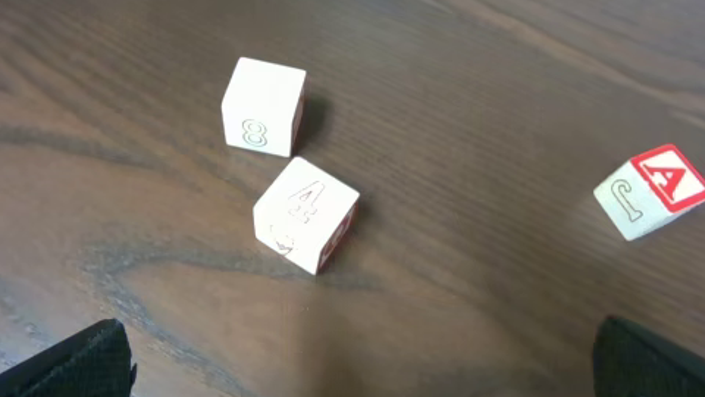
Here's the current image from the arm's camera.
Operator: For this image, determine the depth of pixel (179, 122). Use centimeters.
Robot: 22.3 centimeters.
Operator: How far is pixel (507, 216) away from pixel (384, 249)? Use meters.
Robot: 0.063 meters.
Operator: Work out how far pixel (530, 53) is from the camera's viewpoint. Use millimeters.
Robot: 279 millimeters.
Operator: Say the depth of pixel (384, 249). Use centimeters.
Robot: 20.7 centimeters.
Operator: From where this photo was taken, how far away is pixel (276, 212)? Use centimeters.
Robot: 17.4 centimeters.
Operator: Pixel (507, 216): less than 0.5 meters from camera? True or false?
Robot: True.
